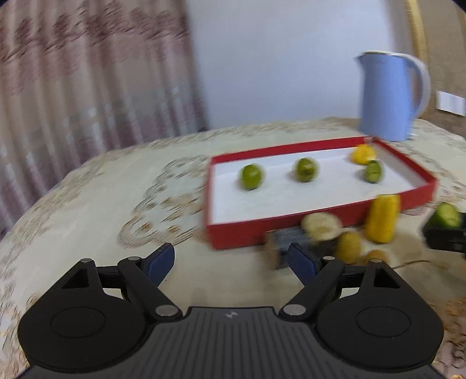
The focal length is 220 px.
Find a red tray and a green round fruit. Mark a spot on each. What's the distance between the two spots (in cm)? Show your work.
Red tray: at (246, 231), depth ~ 20.4 cm
Green round fruit: at (306, 169), depth ~ 29.1 cm
Offset across the image ~ 11.4 cm
Depth offset = 29.1 - 20.4 = 8.7 cm
Straight-line distance = sqrt(offset across the image**2 + depth offset**2) = sqrt(11.4**2 + 8.7**2) = 14.3 cm
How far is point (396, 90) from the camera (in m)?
0.371
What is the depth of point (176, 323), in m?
0.053
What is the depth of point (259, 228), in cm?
20.3
